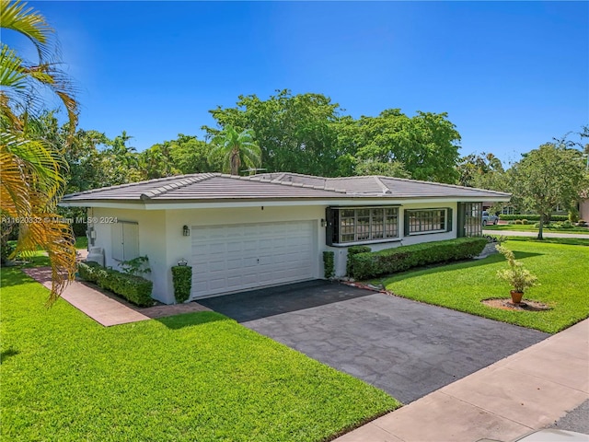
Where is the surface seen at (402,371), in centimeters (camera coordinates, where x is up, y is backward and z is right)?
(-253, -668, 182)

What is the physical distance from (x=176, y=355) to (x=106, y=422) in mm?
2162

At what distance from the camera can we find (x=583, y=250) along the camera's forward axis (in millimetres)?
22125

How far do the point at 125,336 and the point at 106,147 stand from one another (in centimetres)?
2874

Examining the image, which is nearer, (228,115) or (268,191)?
(268,191)

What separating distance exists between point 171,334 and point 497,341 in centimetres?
671

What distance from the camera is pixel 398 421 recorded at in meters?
5.14

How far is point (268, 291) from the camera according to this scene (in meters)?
12.6

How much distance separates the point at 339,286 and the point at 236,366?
284 inches

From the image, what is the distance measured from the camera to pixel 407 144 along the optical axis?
32.6 metres

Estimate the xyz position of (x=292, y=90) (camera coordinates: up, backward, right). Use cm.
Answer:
(1296, -3953, -23)

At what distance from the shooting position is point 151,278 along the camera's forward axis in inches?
465

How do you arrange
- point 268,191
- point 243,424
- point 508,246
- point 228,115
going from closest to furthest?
point 243,424, point 268,191, point 508,246, point 228,115

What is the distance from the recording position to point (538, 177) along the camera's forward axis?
2875cm

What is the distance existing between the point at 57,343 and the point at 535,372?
28.4 ft

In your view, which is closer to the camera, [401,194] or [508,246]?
[401,194]

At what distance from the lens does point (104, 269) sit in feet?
42.7

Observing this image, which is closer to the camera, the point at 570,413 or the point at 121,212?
the point at 570,413

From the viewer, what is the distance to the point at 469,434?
485cm

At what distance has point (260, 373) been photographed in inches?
250

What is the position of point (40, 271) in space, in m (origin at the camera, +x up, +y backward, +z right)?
(-2.03, -16.06, -10.29)

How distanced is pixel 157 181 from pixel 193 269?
4576mm

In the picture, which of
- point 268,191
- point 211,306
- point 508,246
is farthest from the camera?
point 508,246
